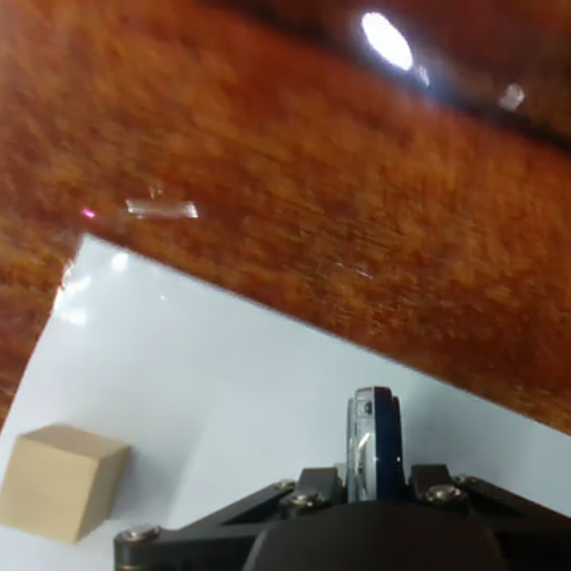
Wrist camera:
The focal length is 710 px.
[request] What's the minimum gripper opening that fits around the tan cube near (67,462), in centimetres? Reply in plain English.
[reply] The breadth of the tan cube near (67,462) is about 3.9 centimetres.
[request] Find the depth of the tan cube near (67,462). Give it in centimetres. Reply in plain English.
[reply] Measured from the camera, the tan cube near (67,462) is 24.2 centimetres away.
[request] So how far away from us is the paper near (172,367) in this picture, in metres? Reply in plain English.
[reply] The paper near (172,367) lies at roughly 0.273 metres from the camera.
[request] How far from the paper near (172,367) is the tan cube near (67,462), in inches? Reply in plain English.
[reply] The tan cube near (67,462) and the paper near (172,367) are 1.9 inches apart.
